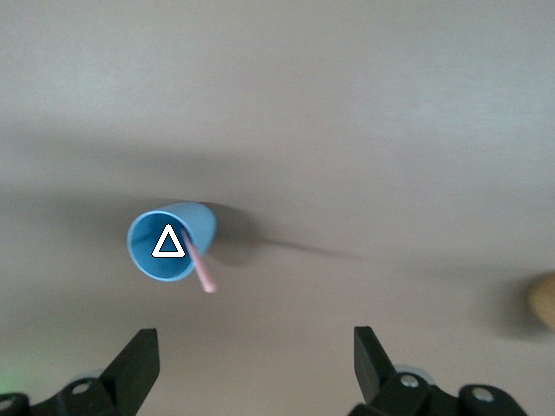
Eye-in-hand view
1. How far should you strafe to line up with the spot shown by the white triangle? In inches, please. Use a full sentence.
Measured left/right from the fingertips, the spot shown by the white triangle sits 5.1 inches left.
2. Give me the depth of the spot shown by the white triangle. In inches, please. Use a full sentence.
Seen from the camera, the spot shown by the white triangle lies at a depth of 17.1 inches.
